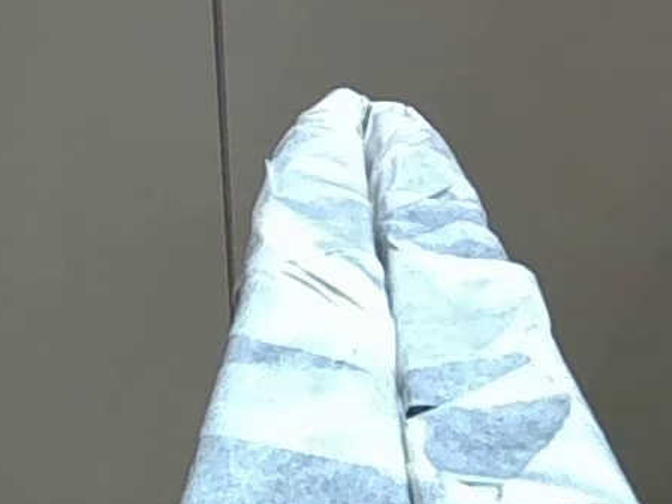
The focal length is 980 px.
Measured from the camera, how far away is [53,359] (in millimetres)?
913

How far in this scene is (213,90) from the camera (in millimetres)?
705

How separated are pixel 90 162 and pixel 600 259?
0.453m

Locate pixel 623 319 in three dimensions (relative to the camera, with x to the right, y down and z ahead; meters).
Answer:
(0.270, 0.062, 0.943)

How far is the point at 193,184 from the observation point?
77.0 centimetres

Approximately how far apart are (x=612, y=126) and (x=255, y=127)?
279 millimetres

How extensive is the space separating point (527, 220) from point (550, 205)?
2.3 centimetres

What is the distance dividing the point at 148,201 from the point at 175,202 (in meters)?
0.022

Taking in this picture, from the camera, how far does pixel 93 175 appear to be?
75.1 centimetres

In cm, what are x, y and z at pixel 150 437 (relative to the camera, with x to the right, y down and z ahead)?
(-19.4, 19.2, 101.9)

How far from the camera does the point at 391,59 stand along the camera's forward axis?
27.65 inches

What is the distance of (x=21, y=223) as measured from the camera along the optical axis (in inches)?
30.75

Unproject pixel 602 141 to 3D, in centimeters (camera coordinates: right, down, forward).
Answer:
(20.9, -8.9, 77.8)

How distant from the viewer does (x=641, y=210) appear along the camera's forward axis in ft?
2.751

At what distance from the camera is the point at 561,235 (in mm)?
855

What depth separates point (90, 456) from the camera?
3.401 ft
